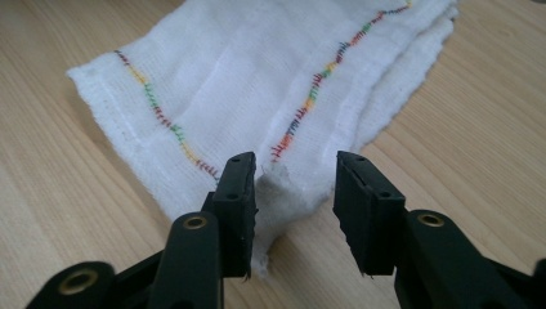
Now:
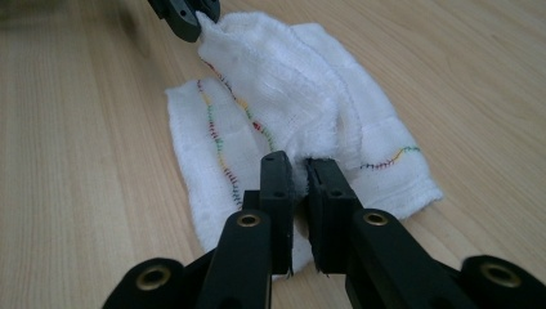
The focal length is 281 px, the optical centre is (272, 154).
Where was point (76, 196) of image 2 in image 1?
out of view
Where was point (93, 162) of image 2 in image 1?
out of view
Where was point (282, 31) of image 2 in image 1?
out of view
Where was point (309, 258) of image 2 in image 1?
hidden
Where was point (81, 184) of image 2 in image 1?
out of view
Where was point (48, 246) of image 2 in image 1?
out of view
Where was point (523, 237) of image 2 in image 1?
[422, 119]
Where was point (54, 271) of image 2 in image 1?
out of view
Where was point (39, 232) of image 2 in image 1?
out of view
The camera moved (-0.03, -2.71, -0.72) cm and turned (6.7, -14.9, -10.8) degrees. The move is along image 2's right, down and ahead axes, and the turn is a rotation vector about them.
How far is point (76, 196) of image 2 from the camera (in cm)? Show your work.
Same point in image 1: out of view, so can't triangulate
Depth ≈ 16.5 cm
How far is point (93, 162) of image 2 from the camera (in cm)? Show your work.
Same point in image 1: out of view, so can't triangulate
Depth ≈ 17.8 cm
